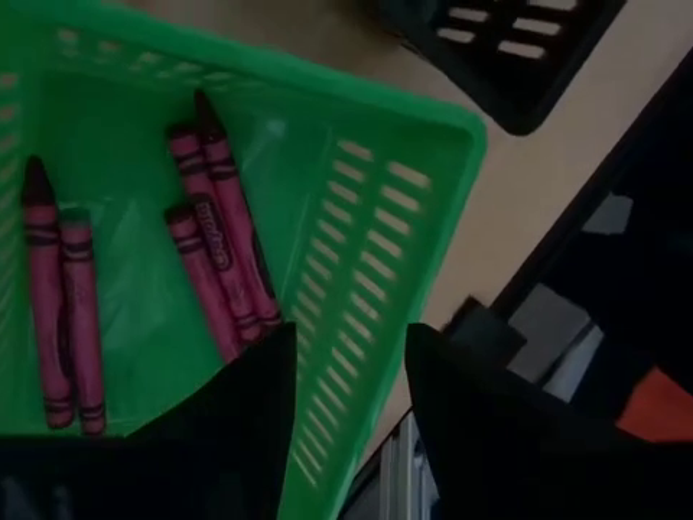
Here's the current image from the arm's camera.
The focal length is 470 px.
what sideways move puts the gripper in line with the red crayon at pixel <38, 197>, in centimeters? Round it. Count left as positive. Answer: +8
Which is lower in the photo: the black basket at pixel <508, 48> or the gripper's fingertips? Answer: the gripper's fingertips
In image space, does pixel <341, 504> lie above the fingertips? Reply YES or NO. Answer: NO
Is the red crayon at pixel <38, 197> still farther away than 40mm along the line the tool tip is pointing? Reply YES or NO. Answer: NO
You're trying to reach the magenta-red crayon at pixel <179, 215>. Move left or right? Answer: left
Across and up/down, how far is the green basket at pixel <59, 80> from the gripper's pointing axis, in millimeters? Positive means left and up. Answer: +75, +59
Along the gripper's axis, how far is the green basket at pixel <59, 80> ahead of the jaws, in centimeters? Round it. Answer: 3
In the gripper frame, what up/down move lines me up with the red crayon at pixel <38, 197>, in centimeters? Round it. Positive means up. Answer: +3
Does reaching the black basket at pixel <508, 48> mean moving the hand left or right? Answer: right
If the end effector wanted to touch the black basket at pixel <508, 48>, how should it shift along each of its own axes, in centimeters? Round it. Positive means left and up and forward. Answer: -5, +7, +5
